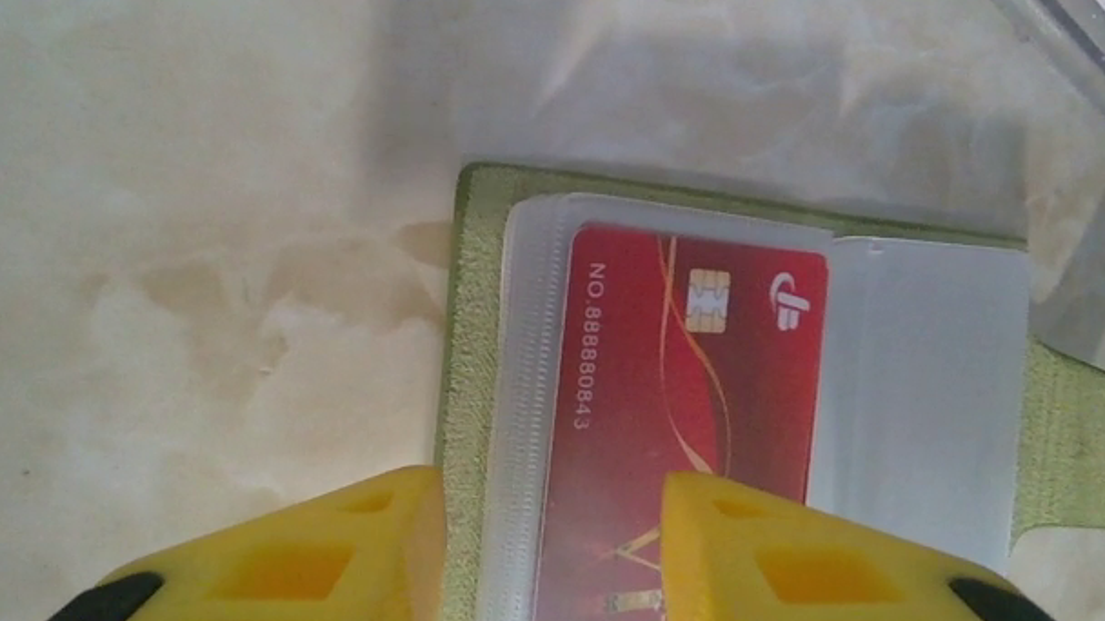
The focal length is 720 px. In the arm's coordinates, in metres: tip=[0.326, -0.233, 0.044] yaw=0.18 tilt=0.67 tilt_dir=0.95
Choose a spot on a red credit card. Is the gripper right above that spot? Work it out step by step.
Red credit card: pixel (687, 402)
Going straight down, the gripper lands at: (471, 451)
Error right in the picture ≈ 0.035 m
Error up in the picture ≈ 0.008 m
Picture right, in the arm's axes = (cos(yaw), sin(yaw)) = (cos(0.18), sin(0.18)) = (0.984, 0.179)
Picture up, in the arm's axes = (-sin(yaw), cos(yaw)) = (-0.179, 0.984)
Move = error right × picture right + error up × picture up = 0.035 × (0.984, 0.179) + 0.008 × (-0.179, 0.984) = (0.033, 0.014) m
Target = tip + move = (0.326, -0.233) + (0.033, 0.014) = (0.359, -0.219) m
Length of the move = √(0.033² + 0.014²) = 0.036 m
Lined up (within 0.02 m)? 0.036 ≥ 0.02, so no
